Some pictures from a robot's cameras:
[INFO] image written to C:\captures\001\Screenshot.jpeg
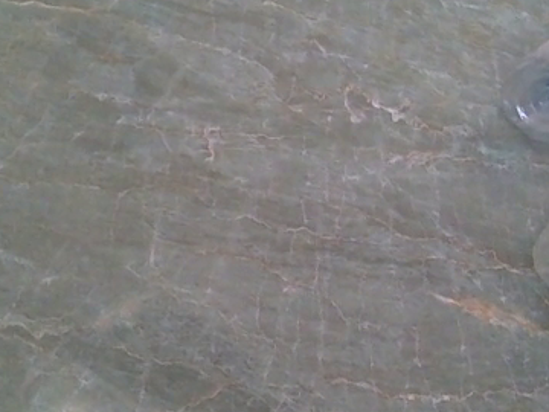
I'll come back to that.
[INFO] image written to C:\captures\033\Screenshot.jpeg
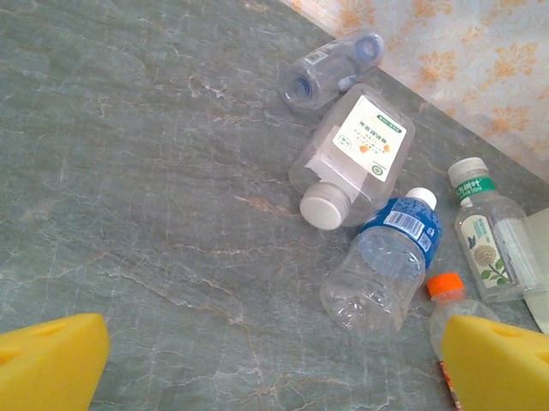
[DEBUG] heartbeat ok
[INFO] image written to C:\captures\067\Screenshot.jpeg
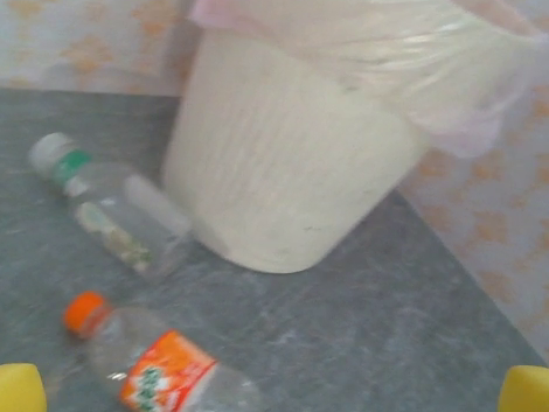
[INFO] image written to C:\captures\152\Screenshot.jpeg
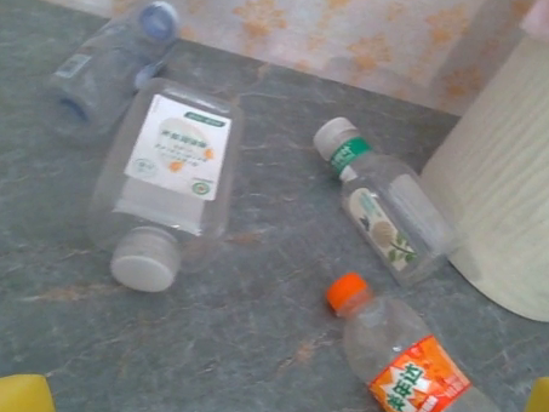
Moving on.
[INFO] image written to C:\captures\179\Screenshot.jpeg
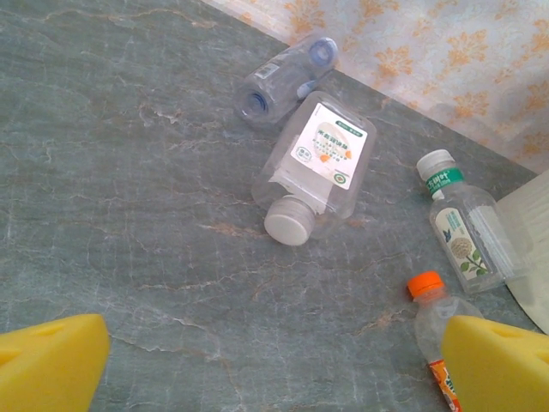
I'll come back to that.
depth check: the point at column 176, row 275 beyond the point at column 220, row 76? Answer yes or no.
No
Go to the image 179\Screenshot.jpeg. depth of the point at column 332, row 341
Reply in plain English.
The point at column 332, row 341 sits 27.7 cm from the camera.
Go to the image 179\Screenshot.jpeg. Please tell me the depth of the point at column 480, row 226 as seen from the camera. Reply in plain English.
Looking through the camera, the point at column 480, row 226 is about 34.8 cm away.
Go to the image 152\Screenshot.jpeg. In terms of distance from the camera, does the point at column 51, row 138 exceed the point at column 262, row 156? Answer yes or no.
No
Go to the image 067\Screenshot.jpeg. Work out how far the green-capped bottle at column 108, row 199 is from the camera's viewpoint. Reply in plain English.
The green-capped bottle at column 108, row 199 lies at roughly 38.8 cm from the camera.
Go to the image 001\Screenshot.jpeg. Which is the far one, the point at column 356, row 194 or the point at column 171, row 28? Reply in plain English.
Out of the point at column 356, row 194 and the point at column 171, row 28, the one further from the camera is the point at column 171, row 28.
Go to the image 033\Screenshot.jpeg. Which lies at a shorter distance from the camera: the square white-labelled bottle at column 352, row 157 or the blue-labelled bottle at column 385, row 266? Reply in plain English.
Of the two, the square white-labelled bottle at column 352, row 157 and the blue-labelled bottle at column 385, row 266, the one nearest the camera is the blue-labelled bottle.
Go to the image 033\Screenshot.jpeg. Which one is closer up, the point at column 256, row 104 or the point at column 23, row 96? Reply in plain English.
Of the point at column 256, row 104 and the point at column 23, row 96, nearest the camera position is the point at column 23, row 96.
